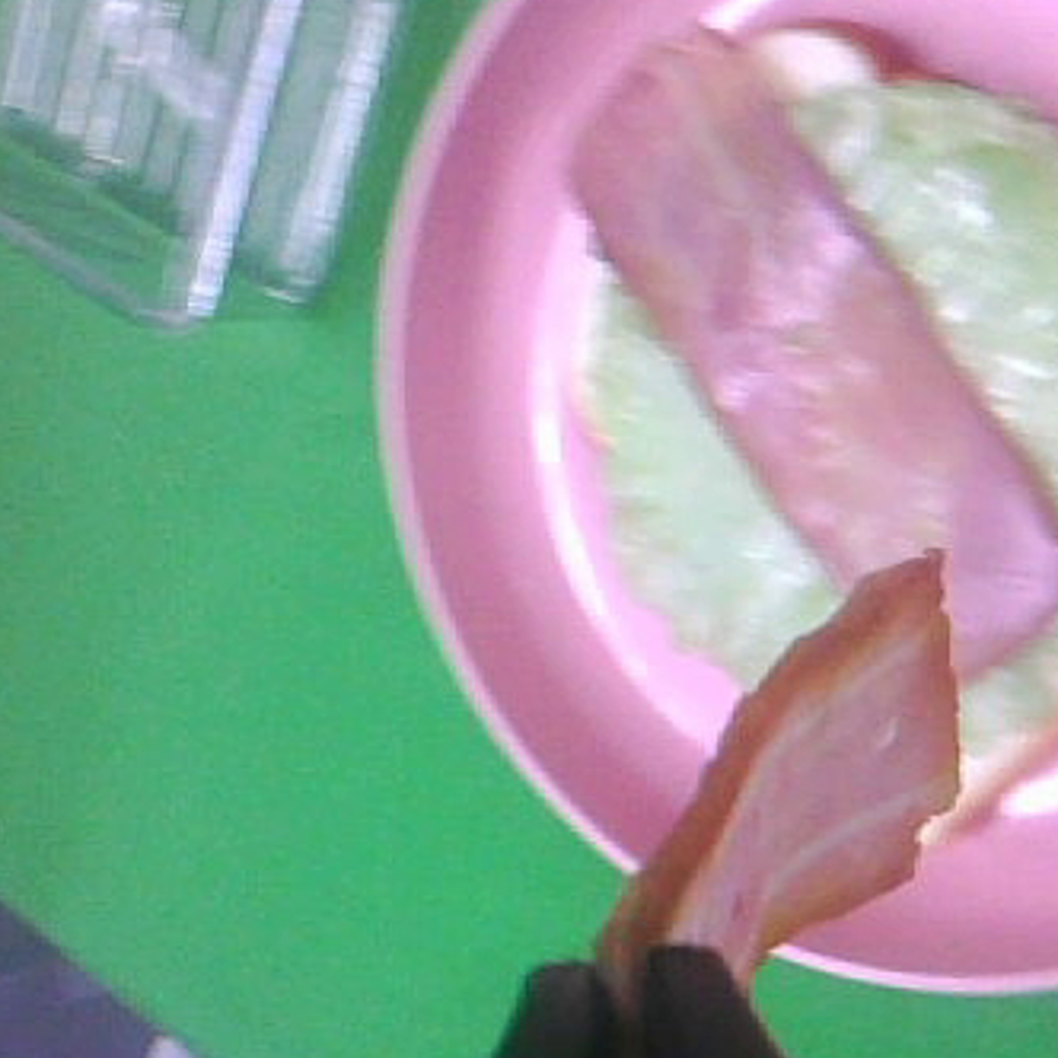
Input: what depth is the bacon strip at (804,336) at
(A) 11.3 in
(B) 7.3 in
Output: A
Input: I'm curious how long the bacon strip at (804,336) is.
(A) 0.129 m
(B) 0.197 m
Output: A
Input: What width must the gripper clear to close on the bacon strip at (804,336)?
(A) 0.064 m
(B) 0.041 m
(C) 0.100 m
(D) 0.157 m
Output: B
